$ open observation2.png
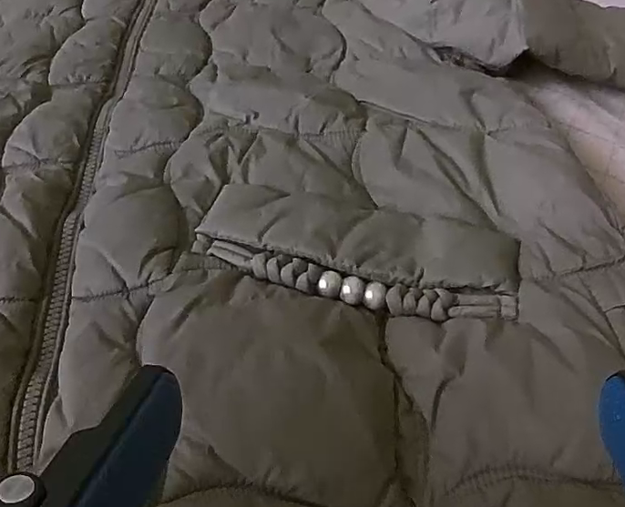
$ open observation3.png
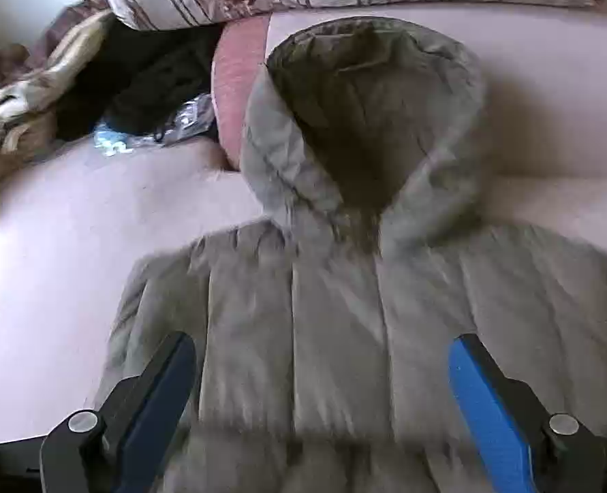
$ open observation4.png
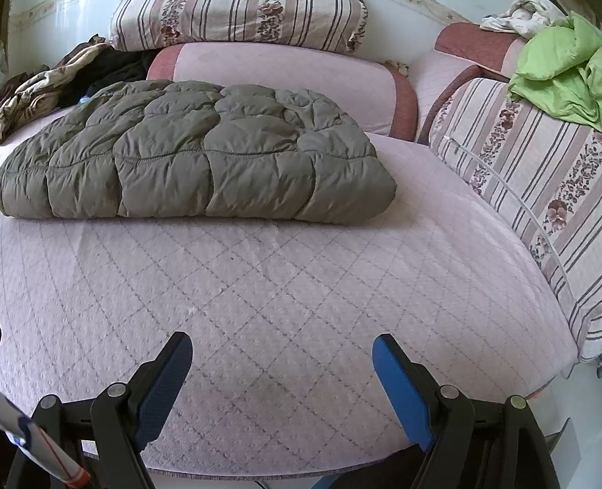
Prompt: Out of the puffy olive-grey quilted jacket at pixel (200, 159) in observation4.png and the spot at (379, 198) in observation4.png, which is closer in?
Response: puffy olive-grey quilted jacket at pixel (200, 159) in observation4.png

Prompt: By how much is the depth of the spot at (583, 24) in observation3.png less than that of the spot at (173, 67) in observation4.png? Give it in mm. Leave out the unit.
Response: 125

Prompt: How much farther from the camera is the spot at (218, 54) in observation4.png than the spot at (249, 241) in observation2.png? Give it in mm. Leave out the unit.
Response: 348

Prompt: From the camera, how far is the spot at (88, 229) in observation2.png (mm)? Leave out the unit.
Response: 251

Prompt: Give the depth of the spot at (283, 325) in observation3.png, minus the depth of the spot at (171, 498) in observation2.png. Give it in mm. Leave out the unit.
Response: 184

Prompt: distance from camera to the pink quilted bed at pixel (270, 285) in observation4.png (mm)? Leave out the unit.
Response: 245

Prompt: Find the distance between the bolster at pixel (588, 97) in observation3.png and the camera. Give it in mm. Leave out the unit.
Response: 464

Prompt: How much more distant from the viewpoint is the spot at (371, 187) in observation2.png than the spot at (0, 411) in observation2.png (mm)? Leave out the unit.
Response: 96

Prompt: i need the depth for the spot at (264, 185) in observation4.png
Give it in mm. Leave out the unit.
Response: 258

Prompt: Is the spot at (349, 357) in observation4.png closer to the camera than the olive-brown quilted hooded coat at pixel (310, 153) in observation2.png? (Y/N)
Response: Y

